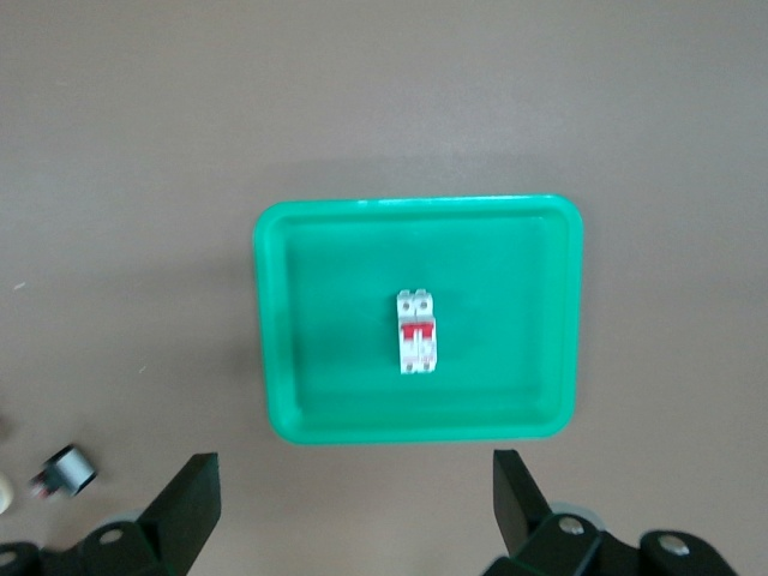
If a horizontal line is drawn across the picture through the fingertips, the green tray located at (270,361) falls above it.
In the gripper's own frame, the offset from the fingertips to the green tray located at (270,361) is 4 in to the left, 2 in down and 13 in forward.
